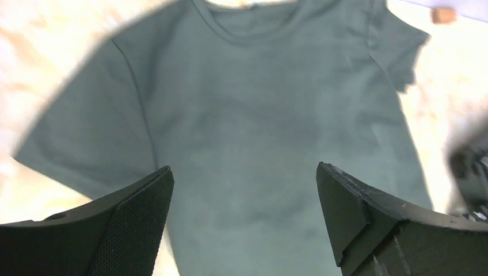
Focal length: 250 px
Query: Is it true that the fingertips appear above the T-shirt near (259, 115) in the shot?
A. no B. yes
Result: A.
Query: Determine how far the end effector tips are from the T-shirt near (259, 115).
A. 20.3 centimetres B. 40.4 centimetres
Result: A.
